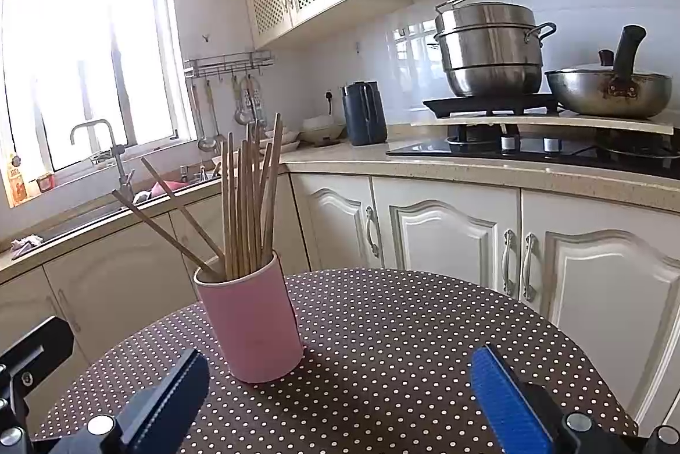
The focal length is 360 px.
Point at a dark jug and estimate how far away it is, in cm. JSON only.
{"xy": [365, 117], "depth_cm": 121.9}
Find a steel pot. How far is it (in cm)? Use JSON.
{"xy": [490, 43], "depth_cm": 70.5}
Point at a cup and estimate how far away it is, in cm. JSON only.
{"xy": [251, 316], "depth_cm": 30.4}
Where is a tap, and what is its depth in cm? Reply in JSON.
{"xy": [116, 151], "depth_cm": 119.9}
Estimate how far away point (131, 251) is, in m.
0.936
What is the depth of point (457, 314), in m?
0.376
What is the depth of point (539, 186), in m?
0.556
